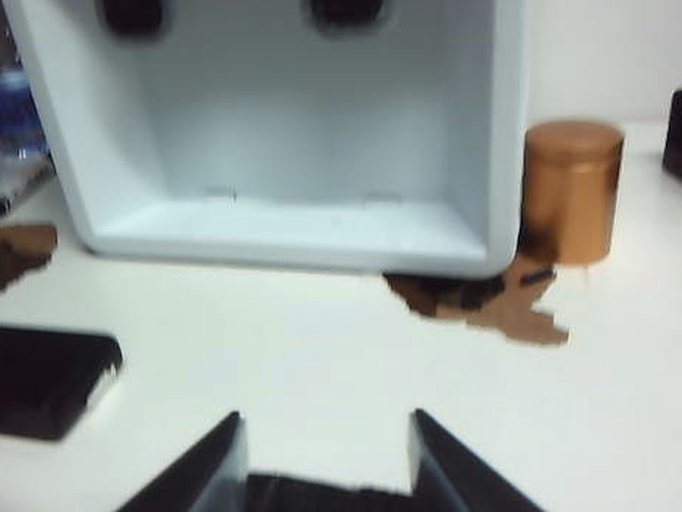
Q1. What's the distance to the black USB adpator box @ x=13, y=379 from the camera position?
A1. 268 mm.

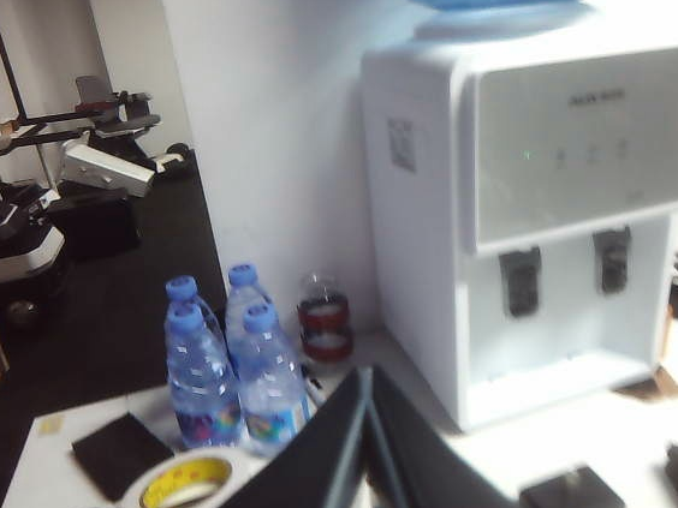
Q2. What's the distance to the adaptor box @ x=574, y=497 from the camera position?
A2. 461 mm.

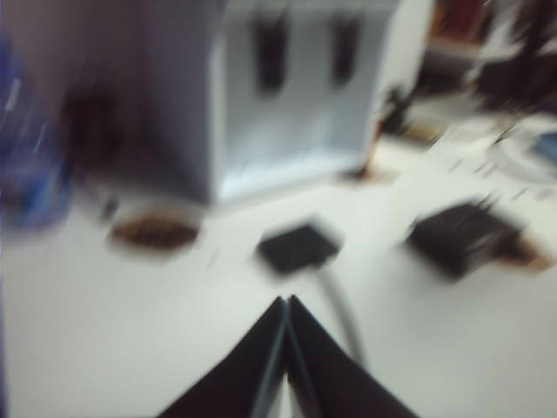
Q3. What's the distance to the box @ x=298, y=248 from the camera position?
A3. 387 mm.

